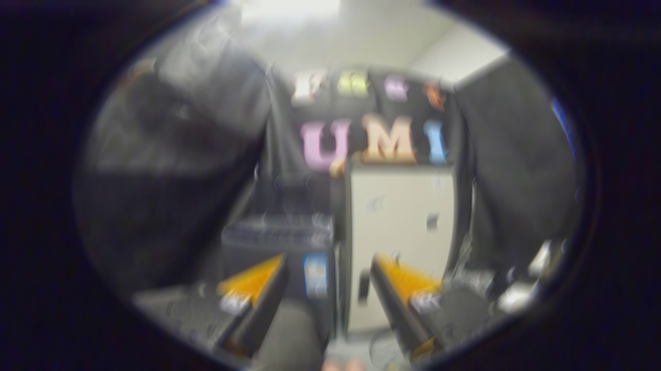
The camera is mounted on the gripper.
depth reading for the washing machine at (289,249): 435 mm
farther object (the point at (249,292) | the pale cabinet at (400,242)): The pale cabinet at (400,242)
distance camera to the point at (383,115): 918 mm
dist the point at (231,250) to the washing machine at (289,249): 201 mm
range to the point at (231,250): 429 mm
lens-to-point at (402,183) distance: 445 mm
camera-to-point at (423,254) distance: 446 mm
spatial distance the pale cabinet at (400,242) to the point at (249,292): 450 mm
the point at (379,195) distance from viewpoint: 445 mm
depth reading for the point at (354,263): 442 mm
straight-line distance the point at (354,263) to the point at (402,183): 291 mm
